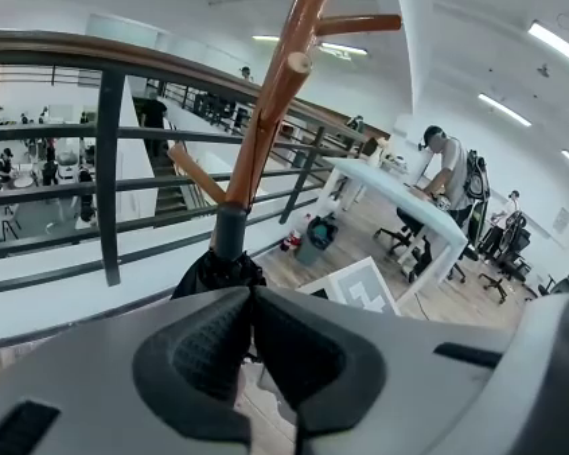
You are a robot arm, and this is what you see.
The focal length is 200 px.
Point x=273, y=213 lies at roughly 1.6 metres from the camera.
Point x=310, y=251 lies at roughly 1.6 metres from the camera.
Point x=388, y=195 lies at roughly 1.4 metres from the camera.
